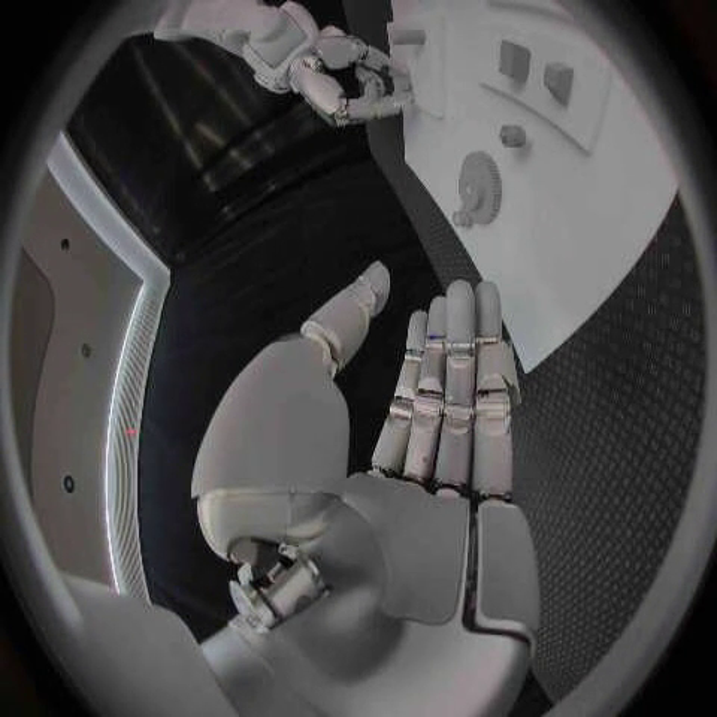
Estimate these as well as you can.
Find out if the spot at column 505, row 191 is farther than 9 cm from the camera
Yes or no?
yes

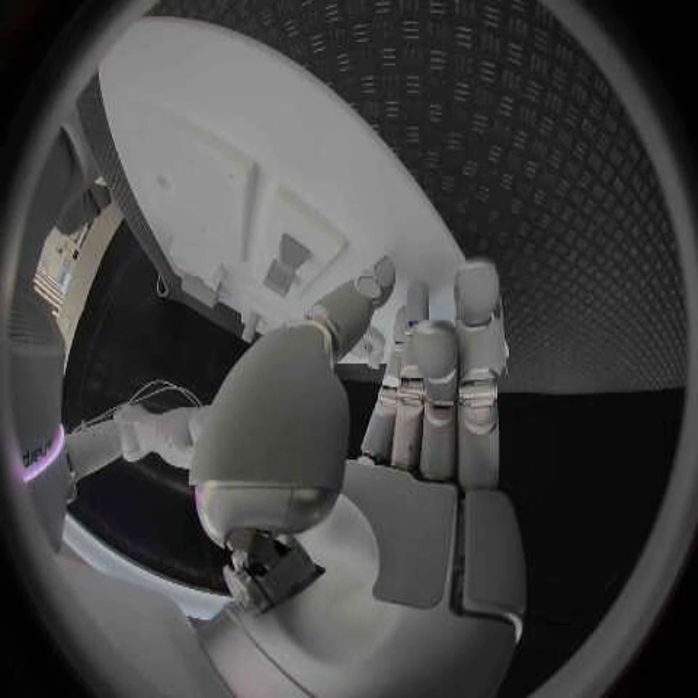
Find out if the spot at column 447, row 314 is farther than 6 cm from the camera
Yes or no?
yes

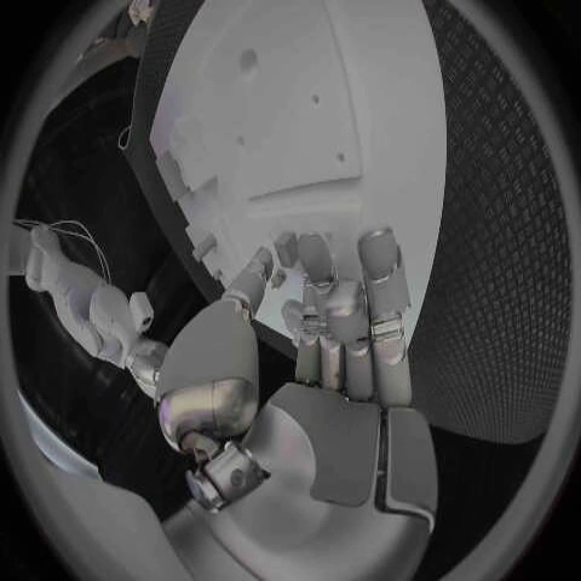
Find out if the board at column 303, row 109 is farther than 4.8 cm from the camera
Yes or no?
yes

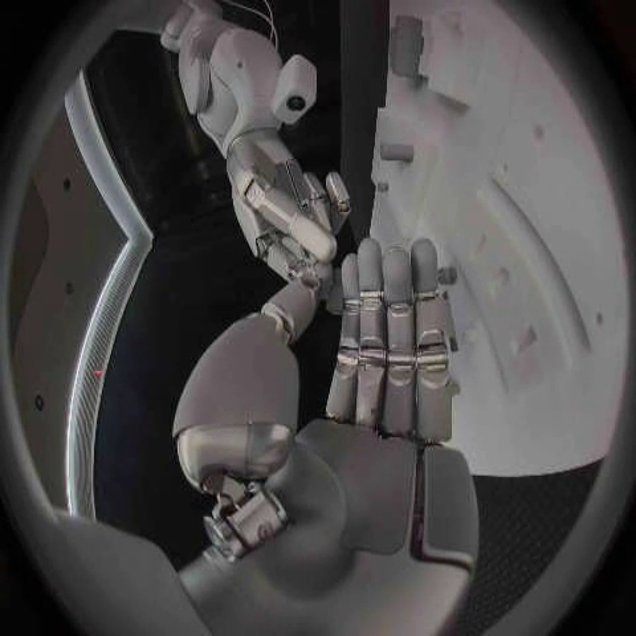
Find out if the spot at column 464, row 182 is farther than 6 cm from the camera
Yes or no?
yes

